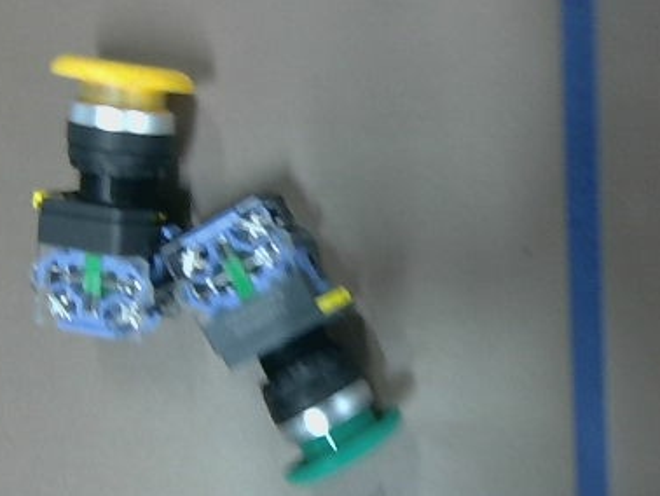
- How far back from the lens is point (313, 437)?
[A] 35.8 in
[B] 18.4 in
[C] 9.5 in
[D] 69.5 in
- C
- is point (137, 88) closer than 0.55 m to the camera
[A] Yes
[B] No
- A
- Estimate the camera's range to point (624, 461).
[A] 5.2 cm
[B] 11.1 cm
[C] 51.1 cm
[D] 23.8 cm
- D
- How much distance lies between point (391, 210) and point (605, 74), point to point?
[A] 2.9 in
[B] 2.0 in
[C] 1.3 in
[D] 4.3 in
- A
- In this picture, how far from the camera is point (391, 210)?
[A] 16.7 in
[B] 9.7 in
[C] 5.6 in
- B
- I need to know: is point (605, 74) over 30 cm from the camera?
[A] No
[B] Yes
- A
